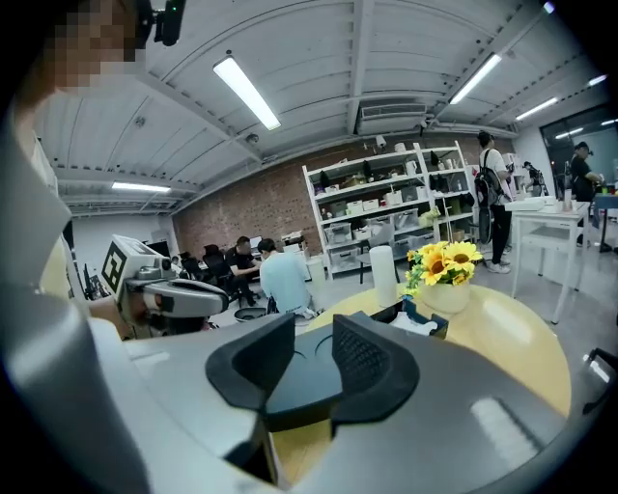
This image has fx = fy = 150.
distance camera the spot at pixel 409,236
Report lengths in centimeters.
About 216.0 cm.
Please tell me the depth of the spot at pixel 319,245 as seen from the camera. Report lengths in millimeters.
About 3129 mm.
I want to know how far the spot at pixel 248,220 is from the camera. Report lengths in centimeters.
Approximately 328.4 cm.
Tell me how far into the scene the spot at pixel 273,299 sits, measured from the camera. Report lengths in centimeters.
Roughly 149.2 cm from the viewpoint.
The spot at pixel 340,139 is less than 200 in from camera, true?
Yes
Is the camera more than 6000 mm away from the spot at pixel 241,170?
No
